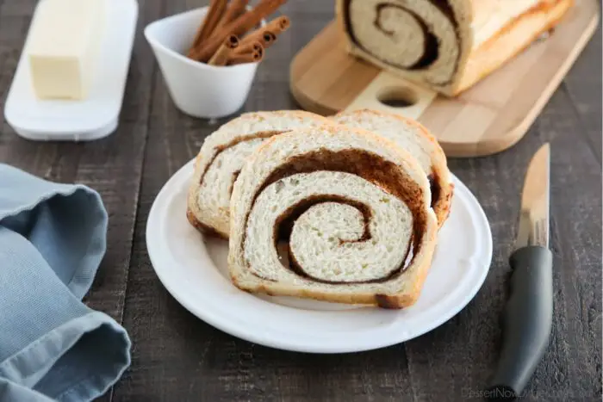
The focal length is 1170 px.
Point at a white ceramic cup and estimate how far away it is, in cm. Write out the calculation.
Location: (195, 74)
Edge pixels: (154, 21), (233, 112)
Size in the image = √((233 - 154)² + (112 - 21)²) = 121 px
Real size ≈ 8.3 cm
Depth = focal length · real size / size in the image = 1170 · 8.3 / 121 = 80.3 cm
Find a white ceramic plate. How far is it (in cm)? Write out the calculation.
Location: (307, 316)
Edge pixels: (157, 272), (477, 290)
Size in the image = √((477 - 157)² + (290 - 272)²) = 321 px
Real size ≈ 17.8 cm
Depth = focal length · real size / size in the image = 1170 · 17.8 / 321 = 64.9 cm
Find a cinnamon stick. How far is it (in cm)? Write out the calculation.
Location: (268, 32)
Edge pixels: (241, 44), (289, 21)
Size in the image = √((289 - 241)² + (44 - 21)²) = 53 px
Real size ≈ 3.6 cm
Depth = focal length · real size / size in the image = 1170 · 3.6 / 53 = 79.5 cm
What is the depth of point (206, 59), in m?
0.802
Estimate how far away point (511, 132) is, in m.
0.802
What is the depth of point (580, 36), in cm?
91.1
